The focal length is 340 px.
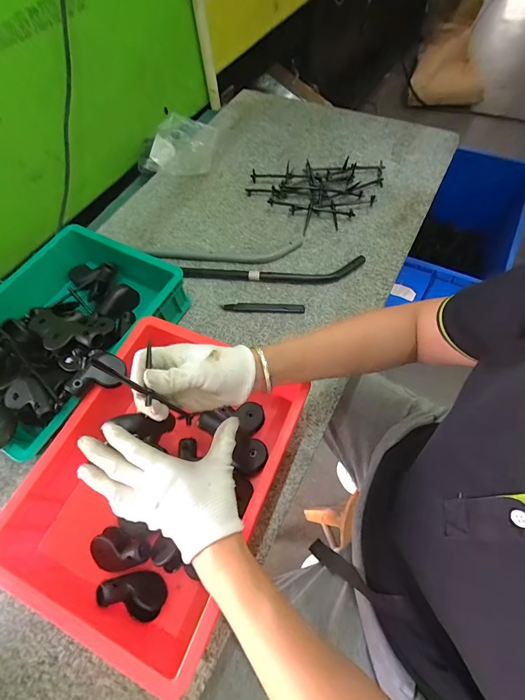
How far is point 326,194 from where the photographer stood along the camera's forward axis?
0.692 m

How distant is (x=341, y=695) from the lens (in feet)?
0.800

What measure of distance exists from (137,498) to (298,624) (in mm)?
174

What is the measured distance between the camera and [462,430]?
0.895 feet

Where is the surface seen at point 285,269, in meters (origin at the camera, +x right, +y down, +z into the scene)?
(0.042, -0.148, 0.623)

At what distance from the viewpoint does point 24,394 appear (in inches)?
17.04

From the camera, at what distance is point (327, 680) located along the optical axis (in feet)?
0.815

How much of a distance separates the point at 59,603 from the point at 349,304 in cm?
54.4

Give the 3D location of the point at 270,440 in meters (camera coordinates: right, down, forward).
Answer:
(0.011, 0.127, 0.478)

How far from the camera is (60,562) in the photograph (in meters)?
0.422

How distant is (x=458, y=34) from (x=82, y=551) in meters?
2.511

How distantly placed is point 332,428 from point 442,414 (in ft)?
0.600

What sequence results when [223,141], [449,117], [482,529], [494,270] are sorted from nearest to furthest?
[482,529] → [223,141] → [494,270] → [449,117]

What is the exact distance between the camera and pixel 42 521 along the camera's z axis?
41.5 cm

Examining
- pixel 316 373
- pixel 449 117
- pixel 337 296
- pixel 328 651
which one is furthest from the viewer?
pixel 449 117

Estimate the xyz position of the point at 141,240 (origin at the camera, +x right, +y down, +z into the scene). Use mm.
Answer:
(-247, -223, 688)

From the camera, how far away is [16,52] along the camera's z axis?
53.0 cm

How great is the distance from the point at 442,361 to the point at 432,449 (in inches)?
5.35

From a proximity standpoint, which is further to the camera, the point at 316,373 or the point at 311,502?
the point at 311,502

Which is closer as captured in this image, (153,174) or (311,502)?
(153,174)

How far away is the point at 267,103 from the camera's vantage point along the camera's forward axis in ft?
2.884

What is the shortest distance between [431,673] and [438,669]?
0.017 m

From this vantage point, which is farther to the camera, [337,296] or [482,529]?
[337,296]
